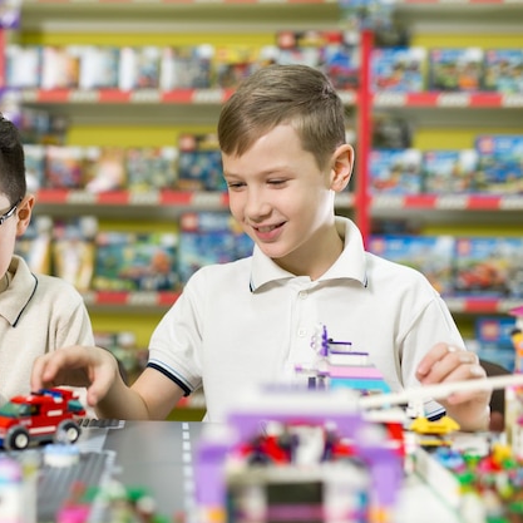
how far the red fire truck toy near (x=36, y=419) from the polo shirt collar near (x=335, y=272)
Options: 48 centimetres | 156 centimetres | 283 centimetres | 86 centimetres
=> 48 centimetres
Could you check which is nearer to the camera, the polo shirt collar near (x=335, y=272) or the red fire truck toy near (x=36, y=419)?
Options: the polo shirt collar | the red fire truck toy
=> the red fire truck toy
